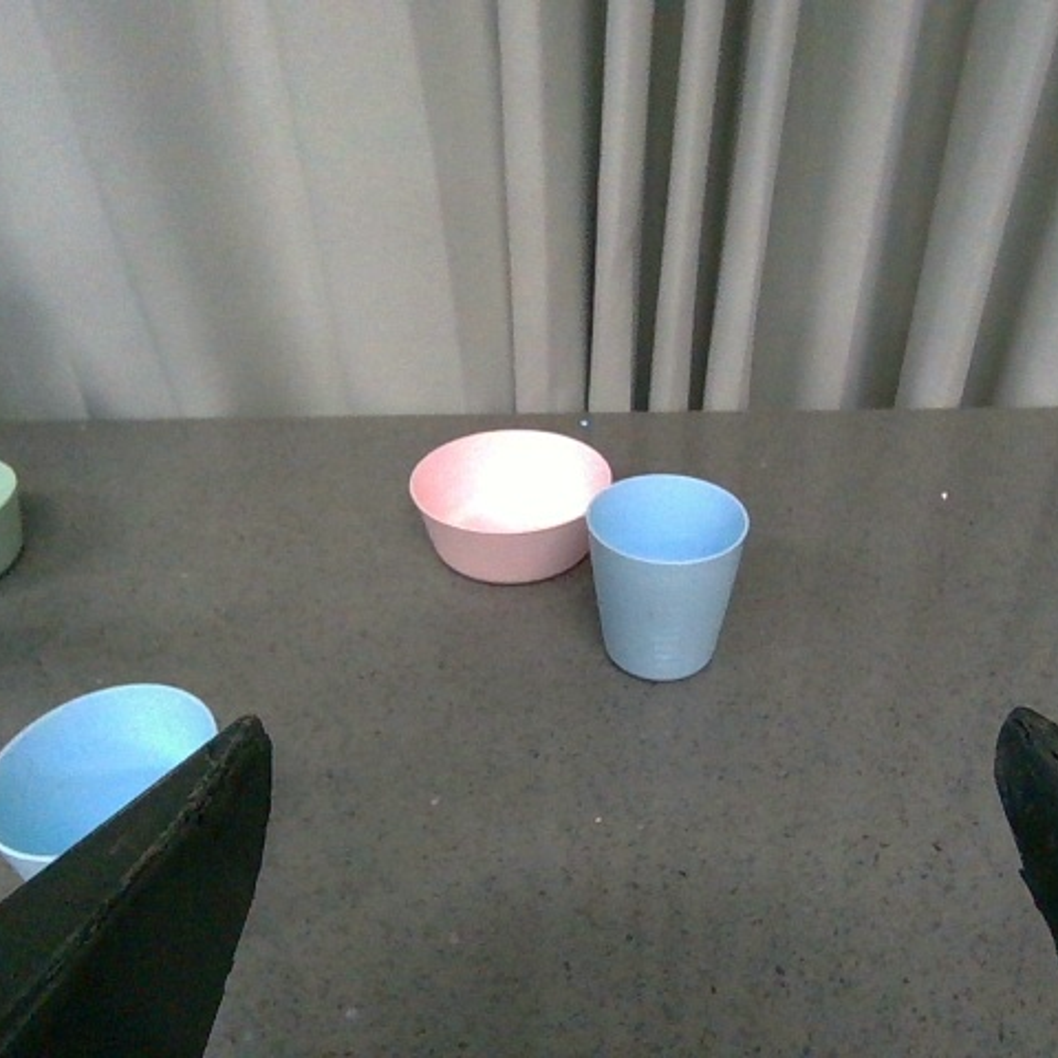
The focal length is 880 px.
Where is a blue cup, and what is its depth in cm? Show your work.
Pixel: (668, 534)
Opposite edges: (628, 671), (679, 477)
Size in pixels = √((679 − 628)² + (671 − 477)²) = 201 px
Physical size ≈ 10.2 cm
Distance from the camera = focal length × physical size / size in pixels = 880 × 10.2 / 201 = 44.7 cm
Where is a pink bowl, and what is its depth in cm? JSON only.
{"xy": [501, 497], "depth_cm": 58.0}
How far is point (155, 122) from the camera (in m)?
0.595
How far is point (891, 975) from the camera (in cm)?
31.1
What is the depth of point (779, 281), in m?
0.659
